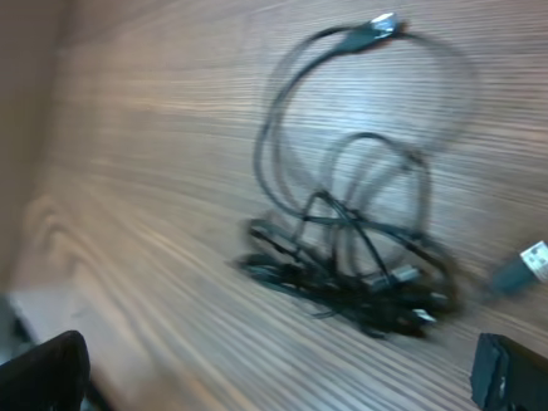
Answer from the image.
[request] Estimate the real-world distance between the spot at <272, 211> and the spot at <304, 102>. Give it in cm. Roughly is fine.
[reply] 9 centimetres.
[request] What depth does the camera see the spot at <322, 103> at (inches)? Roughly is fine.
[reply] 12 inches.
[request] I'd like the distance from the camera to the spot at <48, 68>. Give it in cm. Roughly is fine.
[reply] 84 centimetres.
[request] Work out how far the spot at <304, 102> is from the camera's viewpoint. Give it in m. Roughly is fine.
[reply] 0.32 metres.
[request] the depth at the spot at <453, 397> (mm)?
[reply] 215 millimetres.
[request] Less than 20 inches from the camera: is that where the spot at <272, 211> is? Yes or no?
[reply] Yes.
